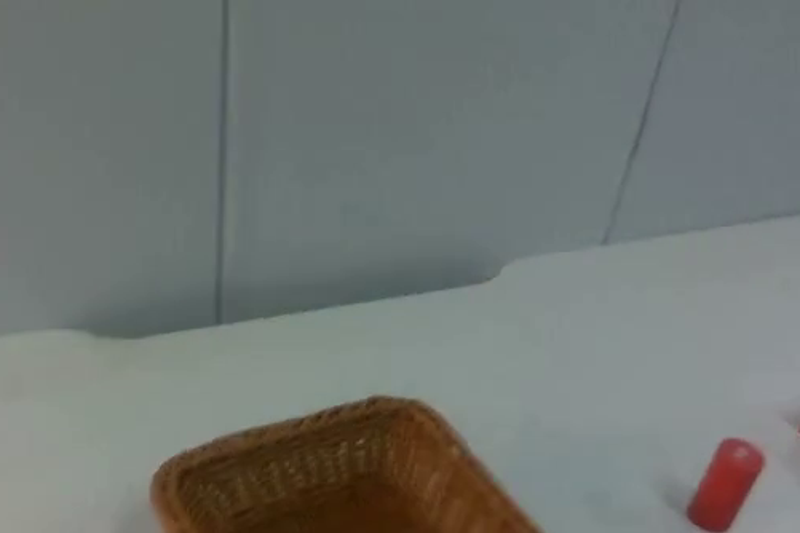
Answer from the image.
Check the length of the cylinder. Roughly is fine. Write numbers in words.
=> sixty-eight millimetres
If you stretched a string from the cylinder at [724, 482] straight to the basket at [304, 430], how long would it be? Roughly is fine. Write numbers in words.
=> two hundred seventy-five millimetres
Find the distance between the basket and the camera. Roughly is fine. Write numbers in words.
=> six hundred eighteen millimetres
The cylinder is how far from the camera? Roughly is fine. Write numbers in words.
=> six hundred forty millimetres
